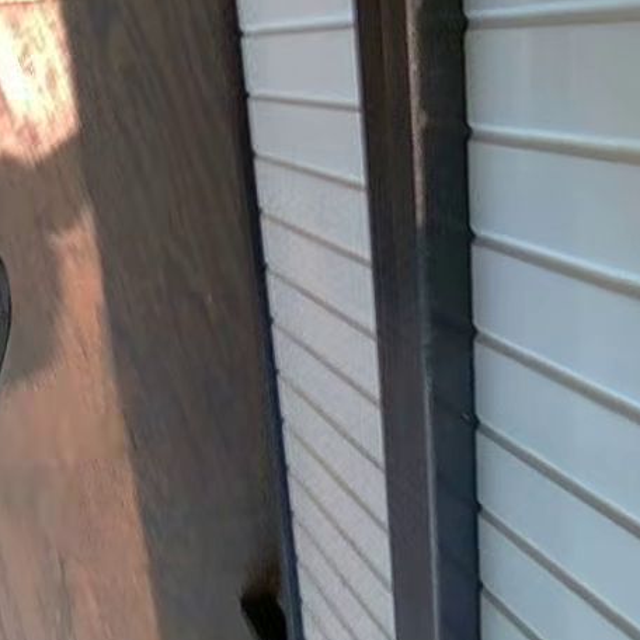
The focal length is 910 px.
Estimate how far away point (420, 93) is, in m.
0.19
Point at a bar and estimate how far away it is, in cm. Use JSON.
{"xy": [420, 253], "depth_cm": 20.0}
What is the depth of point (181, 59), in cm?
44.8
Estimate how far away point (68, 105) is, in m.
0.44
